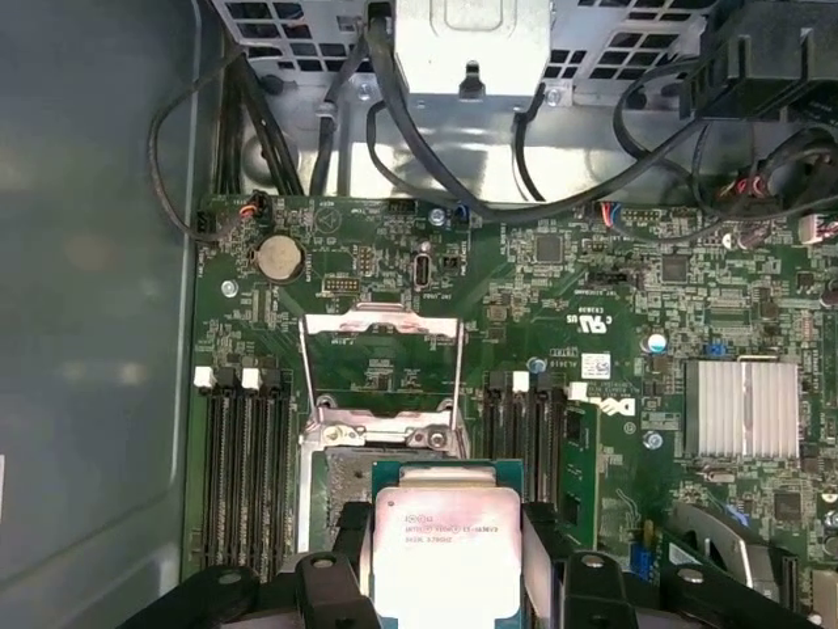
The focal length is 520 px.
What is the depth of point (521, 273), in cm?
23.8
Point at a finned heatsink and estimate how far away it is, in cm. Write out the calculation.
Pixel: (741, 406)
Edge pixels: (686, 410), (799, 410)
Span in pixels = 799 - 686 = 113 px
Physical span: about 4.7 cm
Distance from the camera = focal length * physical span / span in pixels = 520 * 4.7 / 113 = 21.6 cm
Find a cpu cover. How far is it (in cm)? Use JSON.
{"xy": [381, 319], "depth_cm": 23.8}
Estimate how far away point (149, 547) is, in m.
0.21
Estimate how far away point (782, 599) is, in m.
0.22
